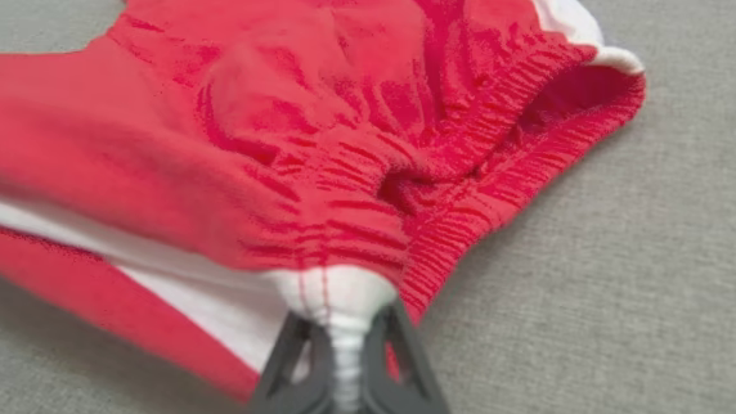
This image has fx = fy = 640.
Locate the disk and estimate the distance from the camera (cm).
No disk in view.
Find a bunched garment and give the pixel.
x=306, y=109
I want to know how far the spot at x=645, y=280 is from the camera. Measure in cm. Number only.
16.7
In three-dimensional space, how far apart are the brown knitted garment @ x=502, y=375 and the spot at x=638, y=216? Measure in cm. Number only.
Not in frame.
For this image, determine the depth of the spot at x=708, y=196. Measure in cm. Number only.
18.8
